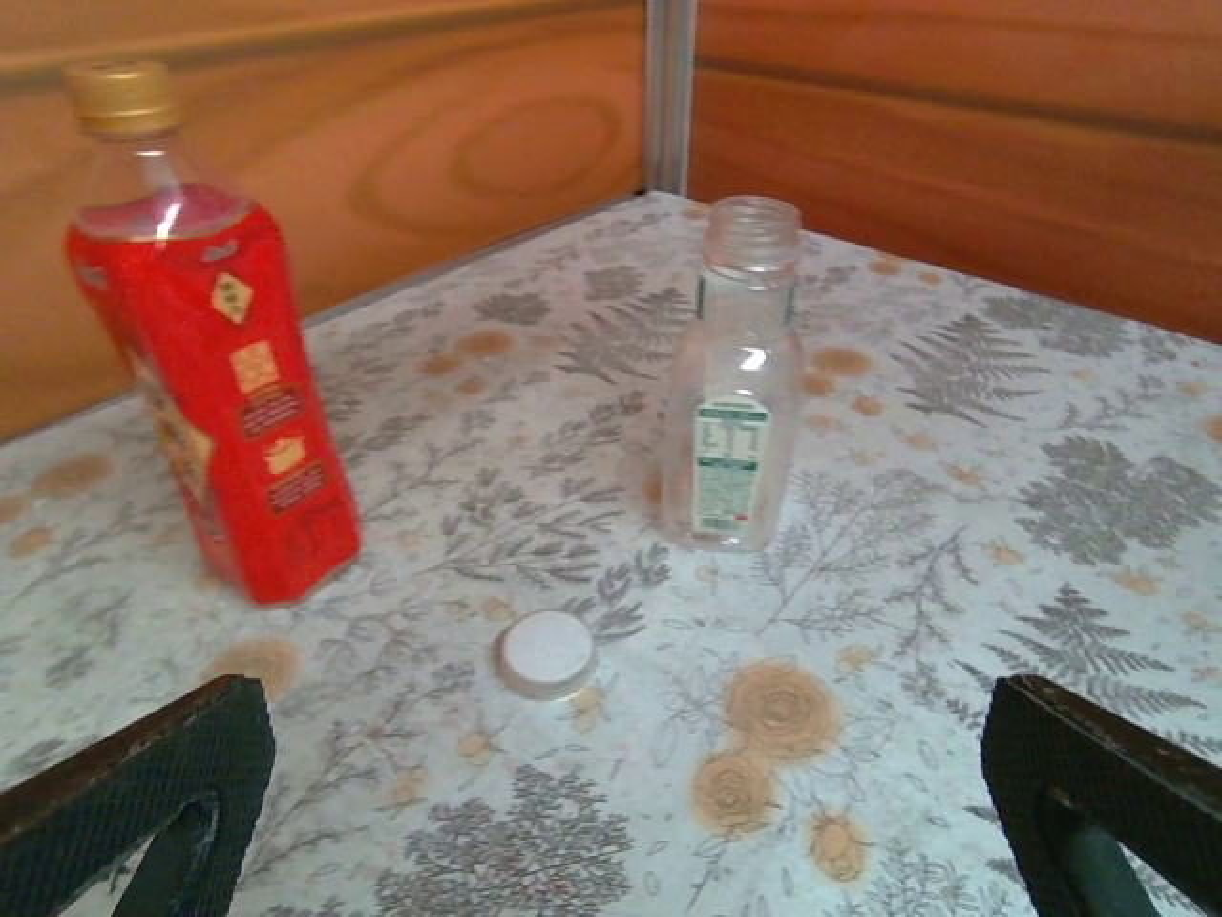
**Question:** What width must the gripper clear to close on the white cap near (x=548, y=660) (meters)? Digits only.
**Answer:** 0.038

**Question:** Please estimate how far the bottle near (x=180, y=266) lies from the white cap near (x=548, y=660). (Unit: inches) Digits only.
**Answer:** 7.8

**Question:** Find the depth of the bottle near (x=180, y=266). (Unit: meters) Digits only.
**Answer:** 0.247

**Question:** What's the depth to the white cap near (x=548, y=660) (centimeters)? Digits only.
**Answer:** 30.5

